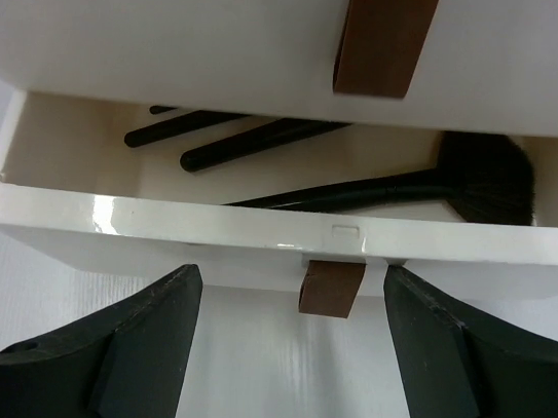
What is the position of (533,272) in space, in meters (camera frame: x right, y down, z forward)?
(0.097, 0.024, 0.150)

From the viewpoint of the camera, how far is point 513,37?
12.4 centimetres

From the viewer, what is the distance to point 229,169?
0.25 meters

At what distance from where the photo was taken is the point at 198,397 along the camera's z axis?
250 mm

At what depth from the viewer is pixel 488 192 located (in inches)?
9.15

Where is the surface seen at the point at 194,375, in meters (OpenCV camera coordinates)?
(-0.053, 0.106, 0.255)

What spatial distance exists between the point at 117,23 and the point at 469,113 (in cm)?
12.9

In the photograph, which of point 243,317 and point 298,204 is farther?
point 243,317

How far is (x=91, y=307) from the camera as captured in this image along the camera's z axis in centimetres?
26.7

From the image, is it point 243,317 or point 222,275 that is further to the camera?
point 243,317

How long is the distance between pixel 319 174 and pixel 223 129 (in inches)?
2.66

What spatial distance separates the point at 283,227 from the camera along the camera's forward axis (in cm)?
13.8

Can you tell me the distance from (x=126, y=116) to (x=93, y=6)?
146 mm

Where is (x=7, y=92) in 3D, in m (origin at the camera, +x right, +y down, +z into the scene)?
(-0.214, -0.092, 0.324)

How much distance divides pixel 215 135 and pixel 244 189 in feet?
0.14

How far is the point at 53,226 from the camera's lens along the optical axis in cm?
13.8

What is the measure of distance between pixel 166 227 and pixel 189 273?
17 mm

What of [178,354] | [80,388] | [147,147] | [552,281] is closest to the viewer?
[80,388]

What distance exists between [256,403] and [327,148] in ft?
0.55

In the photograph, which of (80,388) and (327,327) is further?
(327,327)

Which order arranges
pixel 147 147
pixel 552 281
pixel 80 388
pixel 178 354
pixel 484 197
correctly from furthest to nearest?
1. pixel 147 147
2. pixel 484 197
3. pixel 552 281
4. pixel 178 354
5. pixel 80 388

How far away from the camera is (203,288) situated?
276 mm

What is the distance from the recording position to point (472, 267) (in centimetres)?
14.7
